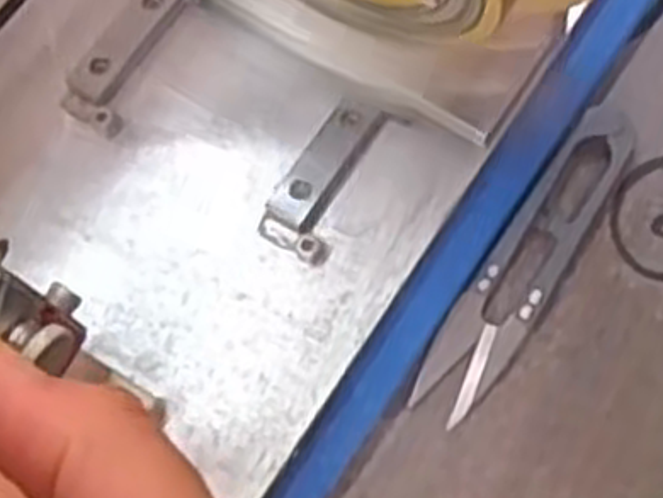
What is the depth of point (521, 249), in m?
0.351
